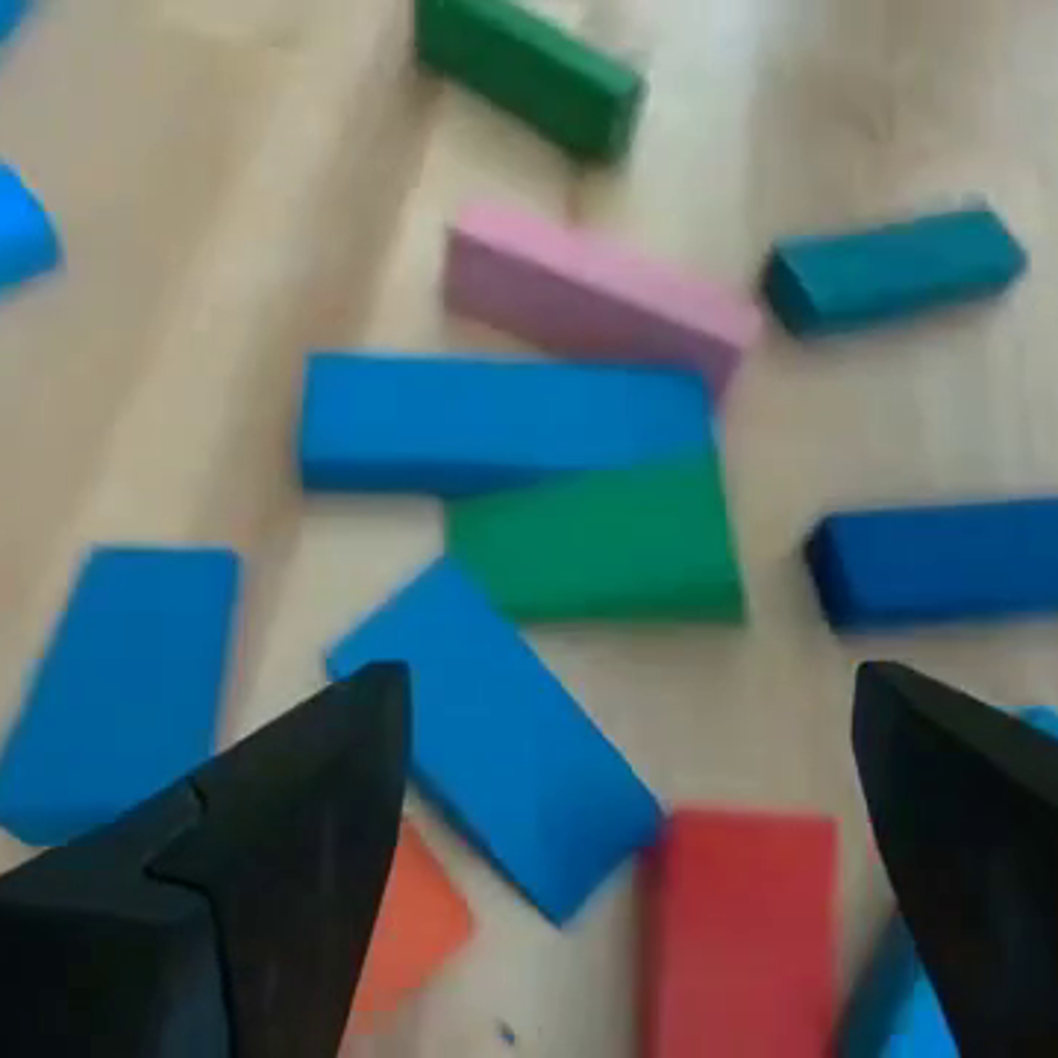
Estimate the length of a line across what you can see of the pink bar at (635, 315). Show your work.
True size ≈ 7.2 cm
Endpoints: (449, 251), (743, 353)
Apparent size = √((743 − 449)² + (353 − 251)²) = 311 px
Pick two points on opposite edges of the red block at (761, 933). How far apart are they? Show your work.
True size ≈ 3.1 cm
Endpoints: (645, 933), (836, 933)
Apparent size = 836 − 645 = 191 px
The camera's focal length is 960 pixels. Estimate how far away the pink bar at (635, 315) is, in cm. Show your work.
Distance = focal length × true size / apparent size = 960 × 7.2 / 311 = 22.2 cm
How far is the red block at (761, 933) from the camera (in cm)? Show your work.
Distance = focal length × true size / apparent size = 960 × 3.1 / 191 = 15.6 cm
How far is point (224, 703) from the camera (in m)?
0.179
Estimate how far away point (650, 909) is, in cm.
16.0
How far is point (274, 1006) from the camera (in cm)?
6.8
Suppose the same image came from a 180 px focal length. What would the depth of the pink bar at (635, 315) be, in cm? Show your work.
Distance = focal length × true size / apparent size = 180 × 7.2 / 311 = 4.2 cm
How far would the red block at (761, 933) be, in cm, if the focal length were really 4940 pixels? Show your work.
Distance = focal length × true size / apparent size = 4940 × 3.1 / 191 = 80.2 cm
